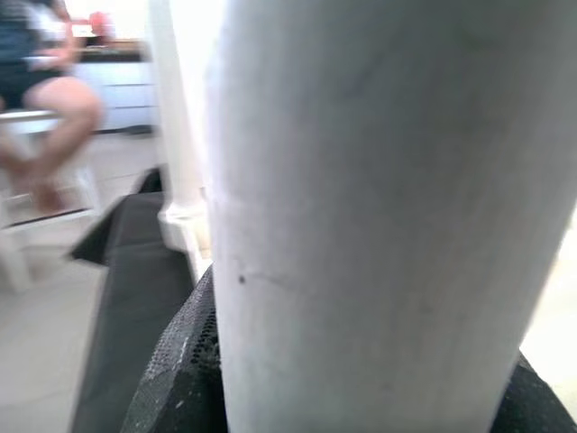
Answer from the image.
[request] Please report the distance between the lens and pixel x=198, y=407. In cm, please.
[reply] roughly 6.0 centimetres
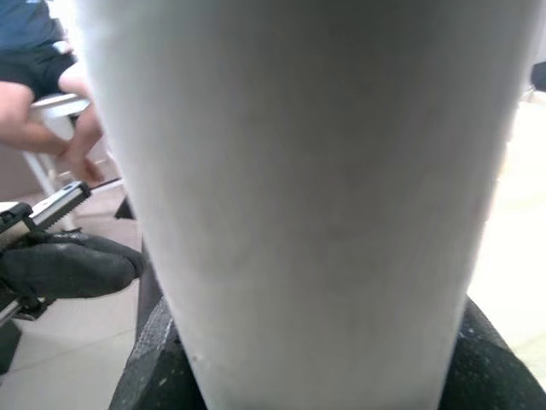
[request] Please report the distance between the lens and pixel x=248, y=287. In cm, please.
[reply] roughly 5.6 centimetres
